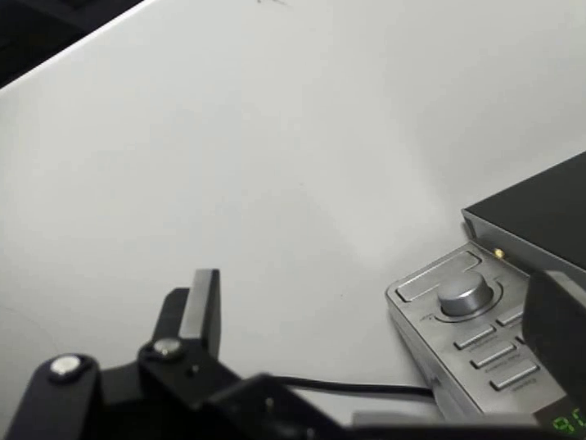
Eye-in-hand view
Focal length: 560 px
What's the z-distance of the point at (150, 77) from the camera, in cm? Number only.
39.0
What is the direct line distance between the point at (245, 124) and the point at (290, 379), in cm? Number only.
20.6
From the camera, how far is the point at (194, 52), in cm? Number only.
39.0
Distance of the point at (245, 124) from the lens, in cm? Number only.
40.5
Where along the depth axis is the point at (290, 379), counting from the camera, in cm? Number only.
45.2
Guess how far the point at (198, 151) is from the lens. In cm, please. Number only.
40.5
